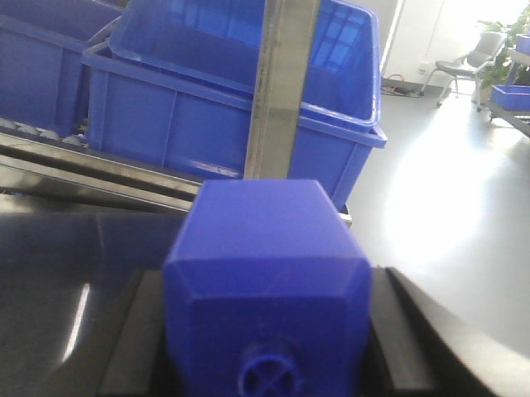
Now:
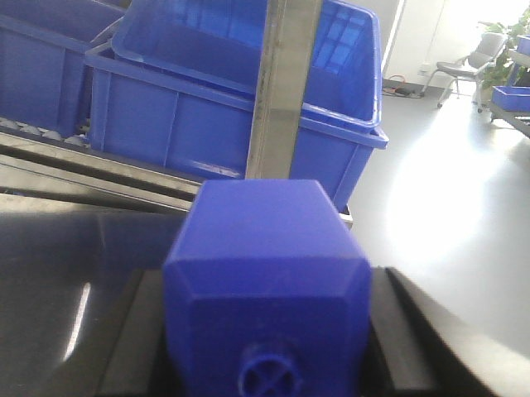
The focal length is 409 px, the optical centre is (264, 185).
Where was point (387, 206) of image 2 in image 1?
[387, 205]
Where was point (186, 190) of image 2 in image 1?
[186, 190]
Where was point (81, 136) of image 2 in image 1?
[80, 135]
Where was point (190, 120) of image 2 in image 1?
[189, 119]
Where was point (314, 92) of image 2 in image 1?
[312, 91]
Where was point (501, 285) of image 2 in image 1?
[500, 284]
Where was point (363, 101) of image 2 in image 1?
[362, 100]
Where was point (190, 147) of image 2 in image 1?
[188, 147]
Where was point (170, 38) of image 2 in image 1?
[168, 37]
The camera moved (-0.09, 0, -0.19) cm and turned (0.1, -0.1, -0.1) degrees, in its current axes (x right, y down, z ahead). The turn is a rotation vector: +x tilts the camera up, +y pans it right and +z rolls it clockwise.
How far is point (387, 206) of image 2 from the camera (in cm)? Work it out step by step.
In image 1: (387, 205)
Lens distortion: small
Corrected for the turn = (387, 205) rotated by (-0.1, 0.1, 0.1) degrees = (388, 206)
Shift in x = 388 - 387 = 1 px, too small to triangulate
Estimated depth ≈ 247.0 cm
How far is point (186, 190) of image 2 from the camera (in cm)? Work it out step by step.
In image 1: (186, 190)
Lens distortion: small
Corrected for the turn = (186, 190) rotated by (-0.1, 0.1, 0.1) degrees = (187, 191)
Shift in x = 187 - 186 = 1 px, too small to triangulate
Estimated depth ≈ 66.5 cm
